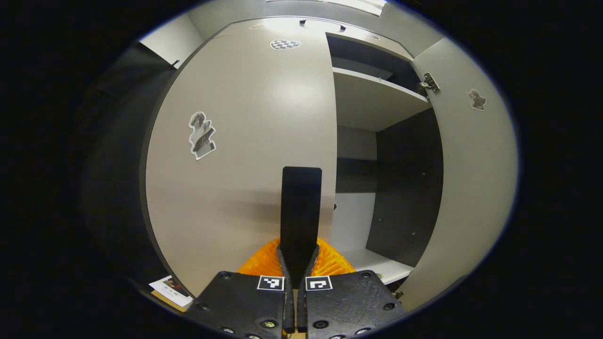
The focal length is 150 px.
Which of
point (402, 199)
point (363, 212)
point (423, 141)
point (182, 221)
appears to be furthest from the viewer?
point (363, 212)

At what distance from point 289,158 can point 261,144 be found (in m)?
0.032

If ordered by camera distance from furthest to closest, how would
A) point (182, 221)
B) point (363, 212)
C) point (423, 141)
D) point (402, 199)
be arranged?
point (363, 212) → point (402, 199) → point (423, 141) → point (182, 221)

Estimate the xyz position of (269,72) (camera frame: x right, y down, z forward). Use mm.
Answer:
(-39, -140, 146)

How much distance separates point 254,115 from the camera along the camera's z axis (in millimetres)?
142

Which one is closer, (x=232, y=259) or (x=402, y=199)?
(x=232, y=259)

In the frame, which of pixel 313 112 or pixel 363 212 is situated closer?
pixel 313 112

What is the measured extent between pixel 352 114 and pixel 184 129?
35.9 cm

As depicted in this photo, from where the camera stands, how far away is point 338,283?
58 mm

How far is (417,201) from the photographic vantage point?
26.6 centimetres

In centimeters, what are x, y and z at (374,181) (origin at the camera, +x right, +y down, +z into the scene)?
(24.2, 3.8, 45.2)

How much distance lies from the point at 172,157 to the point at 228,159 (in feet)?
0.264

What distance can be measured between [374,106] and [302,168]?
0.291 m

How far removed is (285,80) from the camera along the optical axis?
14.7 cm

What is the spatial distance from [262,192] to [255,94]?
0.121 metres

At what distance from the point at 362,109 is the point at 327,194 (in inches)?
11.03

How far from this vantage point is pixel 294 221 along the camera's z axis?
110 millimetres

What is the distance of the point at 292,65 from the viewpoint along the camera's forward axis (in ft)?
0.492

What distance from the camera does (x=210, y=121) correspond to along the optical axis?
0.449ft

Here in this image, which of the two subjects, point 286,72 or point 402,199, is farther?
point 402,199

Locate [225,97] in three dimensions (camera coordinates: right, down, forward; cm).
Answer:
(-8.7, -9.8, 14.0)

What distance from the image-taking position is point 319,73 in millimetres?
152

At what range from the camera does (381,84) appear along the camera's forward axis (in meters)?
0.194
